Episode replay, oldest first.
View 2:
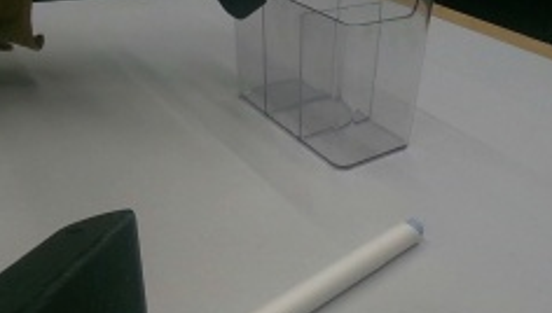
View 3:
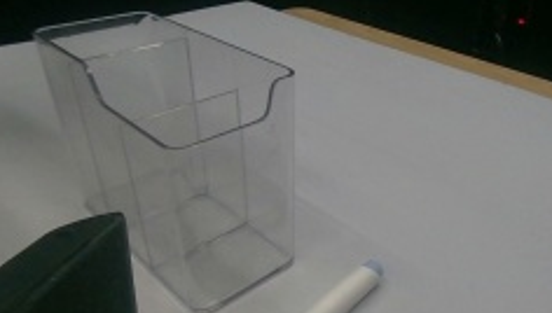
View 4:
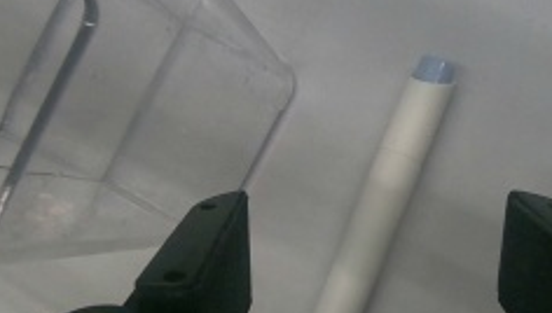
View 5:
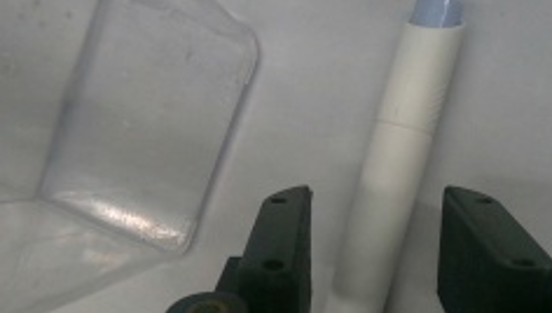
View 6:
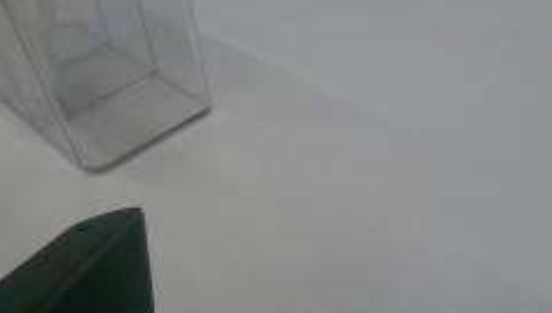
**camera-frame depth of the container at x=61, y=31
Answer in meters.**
0.166 m

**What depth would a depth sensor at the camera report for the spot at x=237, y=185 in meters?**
0.187 m

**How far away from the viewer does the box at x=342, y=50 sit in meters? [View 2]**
0.264 m

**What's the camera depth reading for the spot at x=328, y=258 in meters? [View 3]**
0.261 m

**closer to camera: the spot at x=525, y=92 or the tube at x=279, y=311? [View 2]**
The tube at x=279, y=311

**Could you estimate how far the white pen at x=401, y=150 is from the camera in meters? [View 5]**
0.105 m

